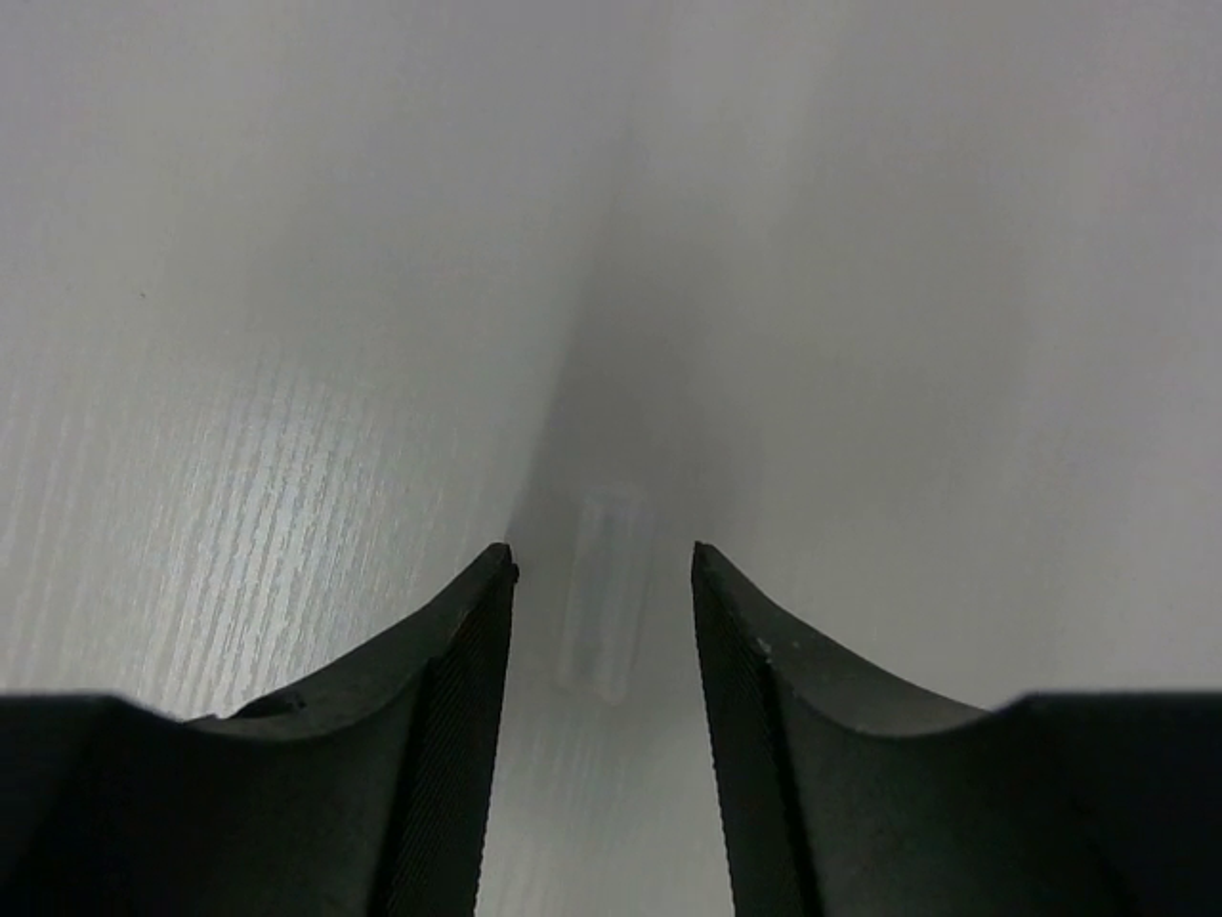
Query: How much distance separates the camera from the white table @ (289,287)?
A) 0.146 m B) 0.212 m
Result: A
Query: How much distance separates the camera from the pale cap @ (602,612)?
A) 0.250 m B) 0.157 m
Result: B
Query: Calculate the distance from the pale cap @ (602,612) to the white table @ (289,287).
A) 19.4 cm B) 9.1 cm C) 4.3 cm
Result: B
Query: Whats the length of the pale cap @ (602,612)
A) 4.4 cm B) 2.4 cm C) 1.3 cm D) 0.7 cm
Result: A
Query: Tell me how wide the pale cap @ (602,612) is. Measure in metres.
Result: 0.015 m.
